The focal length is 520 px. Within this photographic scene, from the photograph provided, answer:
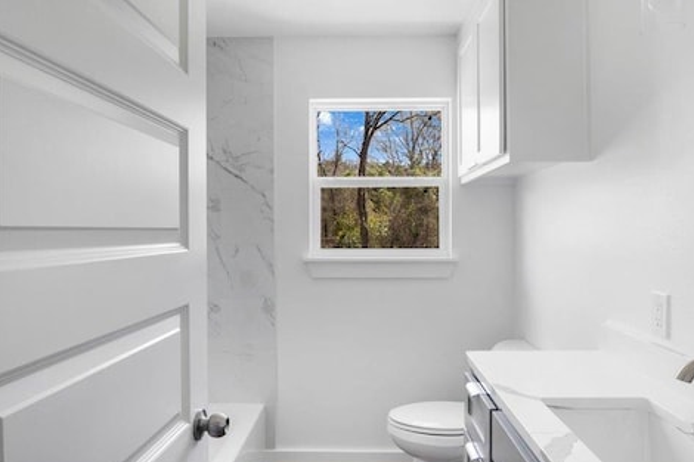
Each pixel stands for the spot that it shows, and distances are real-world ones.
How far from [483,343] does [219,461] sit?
1.46m

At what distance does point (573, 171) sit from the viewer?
203 centimetres

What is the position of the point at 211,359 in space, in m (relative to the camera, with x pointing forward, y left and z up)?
(2.85, 0.73, -0.70)

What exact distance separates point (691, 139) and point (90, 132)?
1.38 m

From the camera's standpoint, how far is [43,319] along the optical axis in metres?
0.59

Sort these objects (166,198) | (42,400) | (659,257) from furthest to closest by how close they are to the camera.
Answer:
1. (659,257)
2. (166,198)
3. (42,400)

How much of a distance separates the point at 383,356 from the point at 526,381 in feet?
4.73

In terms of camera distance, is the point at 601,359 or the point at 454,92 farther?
the point at 454,92

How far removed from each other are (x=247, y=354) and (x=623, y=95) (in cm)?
217

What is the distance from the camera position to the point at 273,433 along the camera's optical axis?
9.40 feet

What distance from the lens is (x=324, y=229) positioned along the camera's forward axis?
9.64ft

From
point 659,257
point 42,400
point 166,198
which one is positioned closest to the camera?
point 42,400

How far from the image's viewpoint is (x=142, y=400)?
0.84m

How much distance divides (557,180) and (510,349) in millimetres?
835

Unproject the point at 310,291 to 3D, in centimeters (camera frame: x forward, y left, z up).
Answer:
(284, 20, -33)

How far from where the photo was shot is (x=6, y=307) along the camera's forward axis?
1.74ft

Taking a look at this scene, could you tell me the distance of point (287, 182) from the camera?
9.35 feet

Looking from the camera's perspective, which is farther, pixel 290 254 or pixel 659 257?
pixel 290 254

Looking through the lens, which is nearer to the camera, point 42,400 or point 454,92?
point 42,400

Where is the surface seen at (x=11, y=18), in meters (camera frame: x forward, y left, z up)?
(0.55, 0.35, 0.22)

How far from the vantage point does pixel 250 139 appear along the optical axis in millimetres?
2853

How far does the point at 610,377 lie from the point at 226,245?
6.55ft

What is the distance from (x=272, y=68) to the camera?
2.84 meters
